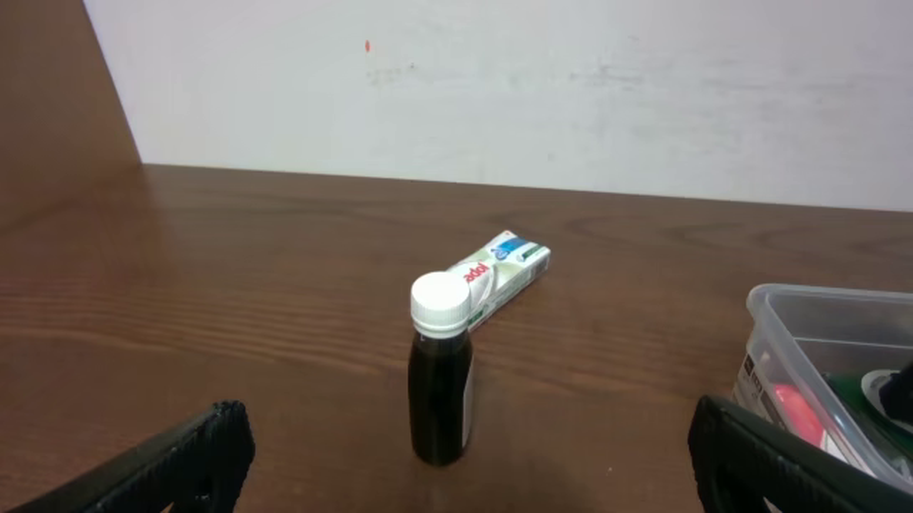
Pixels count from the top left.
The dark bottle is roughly 3.4 cm across.
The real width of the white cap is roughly 2.9 cm.
